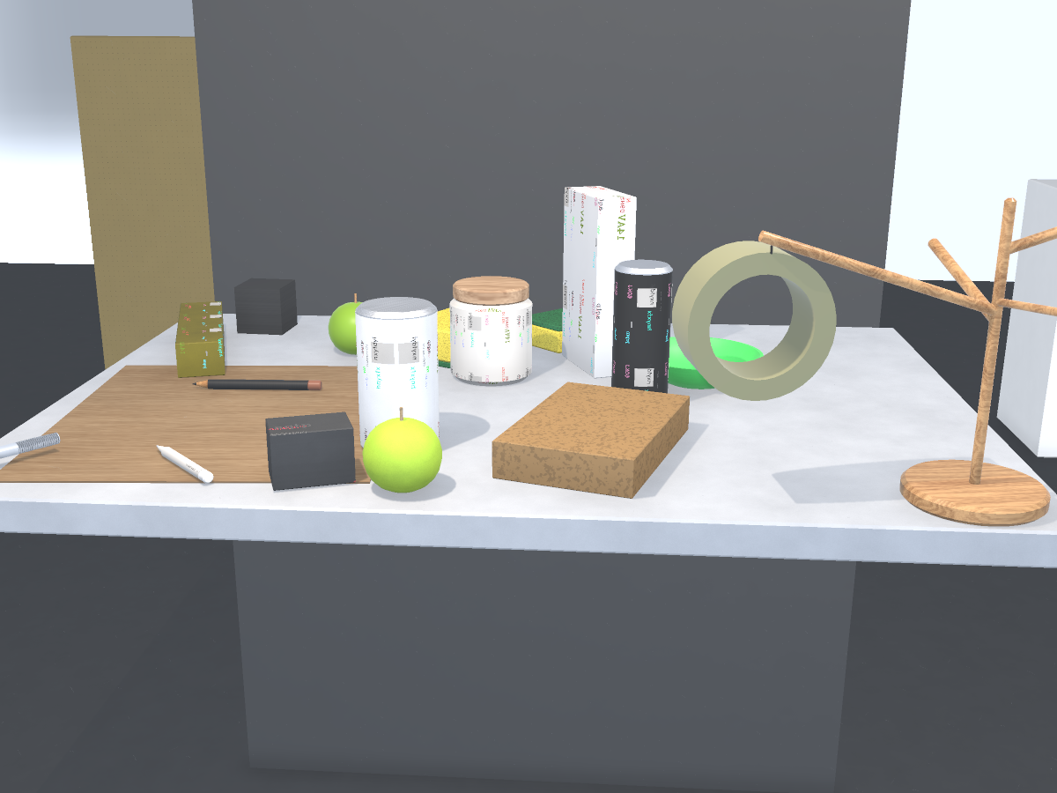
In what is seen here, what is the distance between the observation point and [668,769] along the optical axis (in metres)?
1.734

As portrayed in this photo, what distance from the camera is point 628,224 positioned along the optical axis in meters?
1.142

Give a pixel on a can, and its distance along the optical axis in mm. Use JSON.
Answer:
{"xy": [396, 361], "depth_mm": 919}

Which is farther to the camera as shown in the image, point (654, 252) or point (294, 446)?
point (654, 252)

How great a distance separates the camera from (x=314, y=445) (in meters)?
0.876

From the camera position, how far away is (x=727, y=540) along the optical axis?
0.835m

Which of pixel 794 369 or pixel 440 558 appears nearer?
pixel 794 369

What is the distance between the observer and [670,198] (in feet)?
4.873

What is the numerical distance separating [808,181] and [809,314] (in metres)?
0.697

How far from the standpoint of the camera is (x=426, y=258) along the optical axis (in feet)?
5.019

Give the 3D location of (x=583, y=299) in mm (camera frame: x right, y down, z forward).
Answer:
(56, -100, 1186)

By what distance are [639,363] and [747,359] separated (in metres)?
0.174

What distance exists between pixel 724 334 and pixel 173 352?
0.625m

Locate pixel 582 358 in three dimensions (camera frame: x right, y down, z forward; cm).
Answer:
(5.6, -4.0, 120.4)

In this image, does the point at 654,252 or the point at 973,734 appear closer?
the point at 654,252

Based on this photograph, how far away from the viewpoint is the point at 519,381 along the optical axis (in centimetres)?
116.0

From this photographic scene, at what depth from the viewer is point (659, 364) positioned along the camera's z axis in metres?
1.063

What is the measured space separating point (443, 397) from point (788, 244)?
426mm
